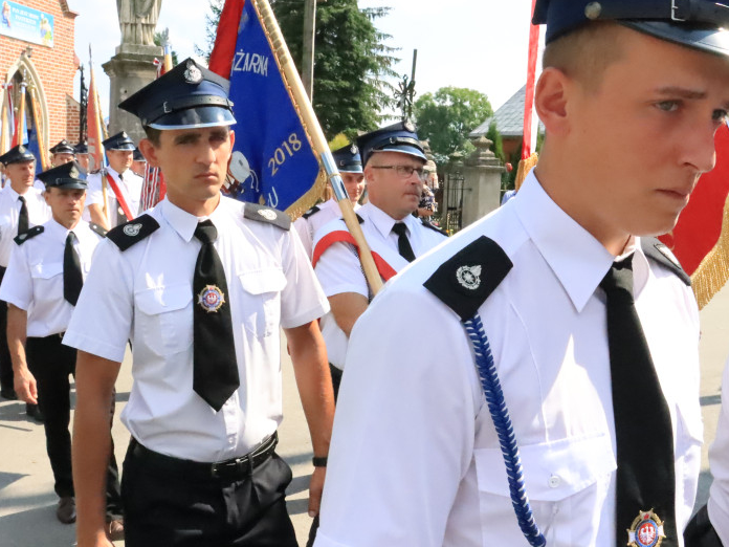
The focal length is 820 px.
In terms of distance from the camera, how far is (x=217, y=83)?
3.26 metres

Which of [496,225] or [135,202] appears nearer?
[496,225]

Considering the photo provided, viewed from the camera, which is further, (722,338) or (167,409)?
(722,338)

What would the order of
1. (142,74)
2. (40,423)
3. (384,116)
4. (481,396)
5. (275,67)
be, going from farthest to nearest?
(384,116)
(142,74)
(40,423)
(275,67)
(481,396)

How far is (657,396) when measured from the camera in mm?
1340

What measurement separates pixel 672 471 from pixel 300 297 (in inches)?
76.9

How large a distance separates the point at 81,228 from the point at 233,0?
262 centimetres

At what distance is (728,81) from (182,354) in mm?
1983

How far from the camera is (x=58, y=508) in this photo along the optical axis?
5.10 meters

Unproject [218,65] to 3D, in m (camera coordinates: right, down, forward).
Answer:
(-0.74, -1.06, 4.22)

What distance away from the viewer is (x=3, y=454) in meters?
6.20

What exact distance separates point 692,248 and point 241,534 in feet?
8.88

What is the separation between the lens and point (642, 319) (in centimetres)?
151

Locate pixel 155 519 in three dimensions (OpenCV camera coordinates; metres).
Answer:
(-0.68, 0.80, 2.65)

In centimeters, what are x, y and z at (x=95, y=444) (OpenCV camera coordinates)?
(-87, 55, 265)

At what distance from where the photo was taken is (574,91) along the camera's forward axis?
1309 millimetres

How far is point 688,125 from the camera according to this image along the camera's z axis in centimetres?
126

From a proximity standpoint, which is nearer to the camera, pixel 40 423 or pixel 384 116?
pixel 40 423

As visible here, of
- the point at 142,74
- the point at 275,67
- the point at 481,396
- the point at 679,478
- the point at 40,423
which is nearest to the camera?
the point at 481,396

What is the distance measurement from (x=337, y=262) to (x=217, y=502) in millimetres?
1698

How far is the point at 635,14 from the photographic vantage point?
1.25 metres

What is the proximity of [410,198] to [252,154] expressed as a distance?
0.88m

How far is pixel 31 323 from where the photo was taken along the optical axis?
559 cm
